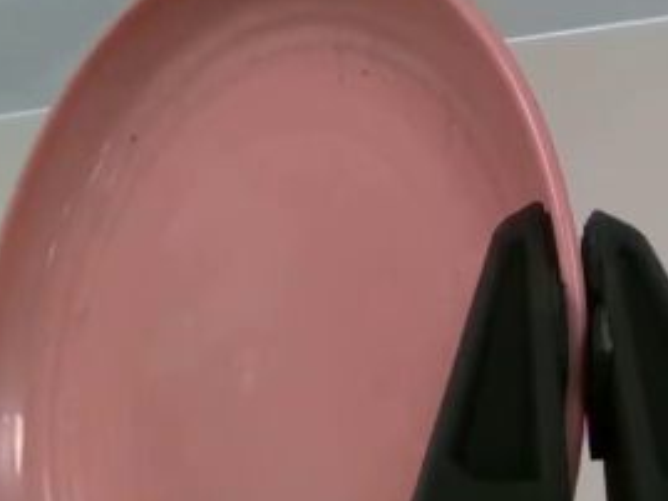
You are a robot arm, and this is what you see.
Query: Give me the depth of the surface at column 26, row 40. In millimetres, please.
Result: Estimated at 1128 mm.
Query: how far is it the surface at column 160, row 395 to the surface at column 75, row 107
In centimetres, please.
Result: About 6.6 cm, straight-line.
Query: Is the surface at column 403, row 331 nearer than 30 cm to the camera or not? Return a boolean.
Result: true
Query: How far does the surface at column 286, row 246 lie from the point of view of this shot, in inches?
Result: Around 6.7 in.
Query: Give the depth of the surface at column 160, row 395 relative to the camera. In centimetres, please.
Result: Around 18.9 cm.
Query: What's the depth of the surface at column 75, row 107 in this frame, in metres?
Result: Around 0.193 m.
